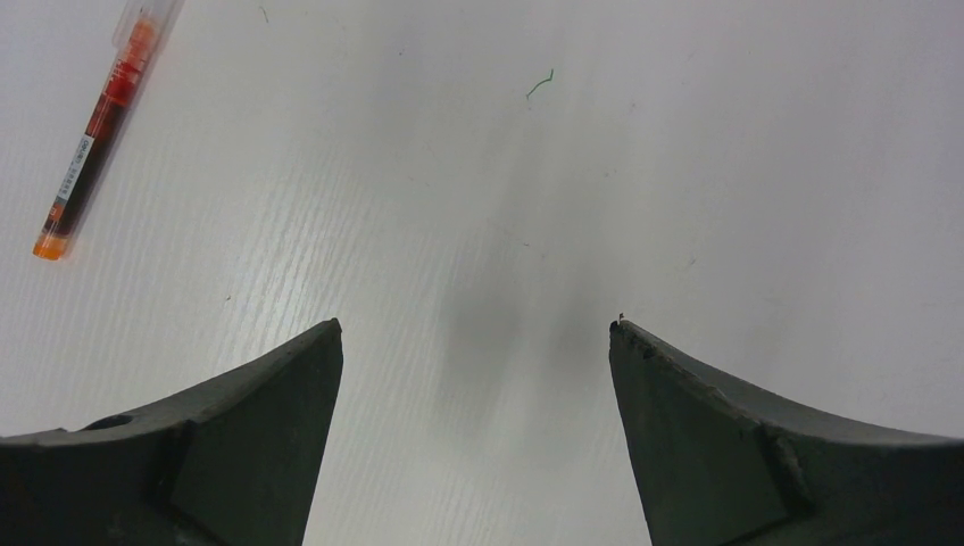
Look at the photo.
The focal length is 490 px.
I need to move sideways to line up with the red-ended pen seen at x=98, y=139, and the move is 6 inches to the left.
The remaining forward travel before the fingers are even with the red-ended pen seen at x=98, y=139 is 4 inches.
